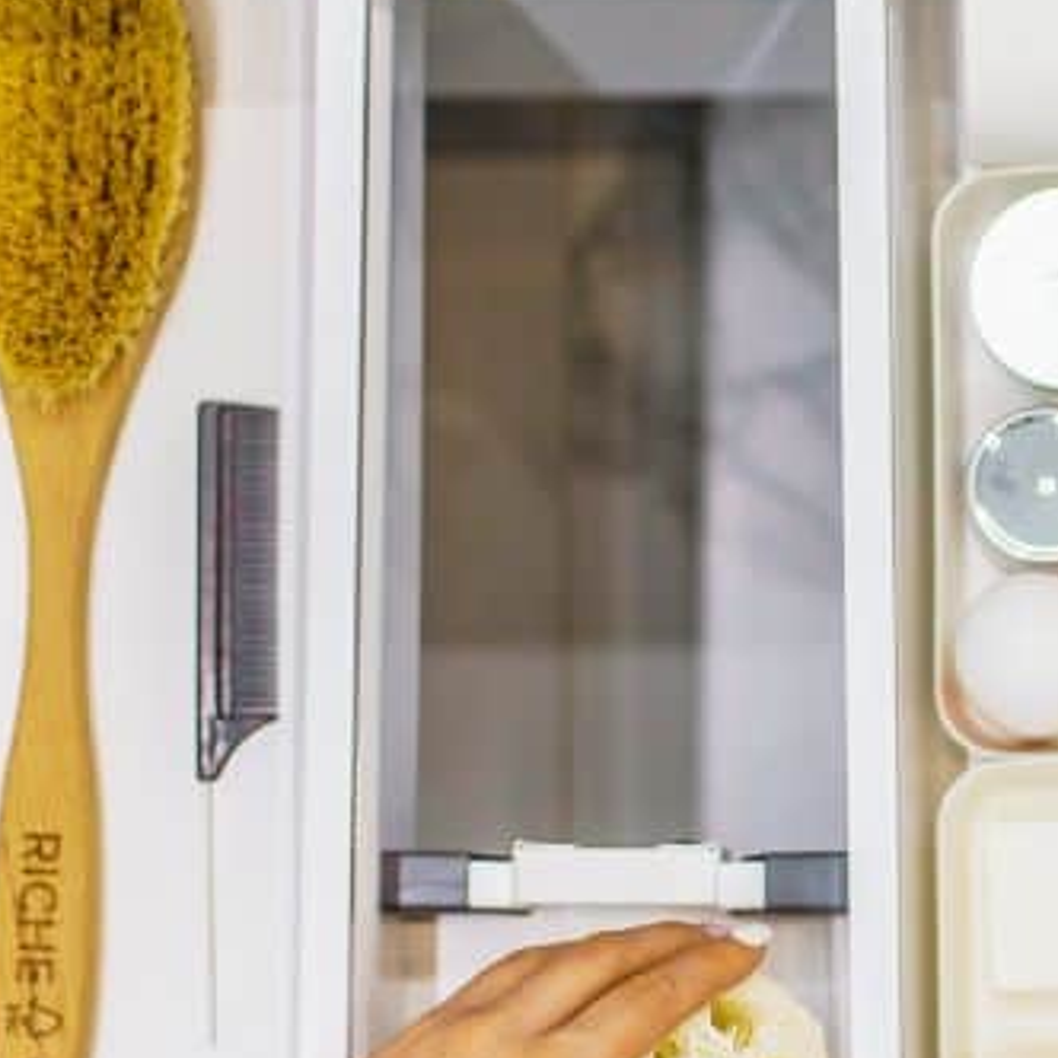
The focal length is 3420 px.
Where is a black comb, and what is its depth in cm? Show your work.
Position in the image: (237, 578)
Endpoints: (215, 779), (240, 406)
Span in pixels = sqrt((240 - 215)^2 + (779 - 406)^2) = 374 px
True span: about 12.3 cm
Distance from the camera = focal length * true span / span in pixels = 3420 * 12.3 / 374 = 112.5 cm
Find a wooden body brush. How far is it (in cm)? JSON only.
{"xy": [65, 364], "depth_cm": 110.8}
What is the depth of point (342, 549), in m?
1.080
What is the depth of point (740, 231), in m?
1.480
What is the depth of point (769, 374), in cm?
148.0
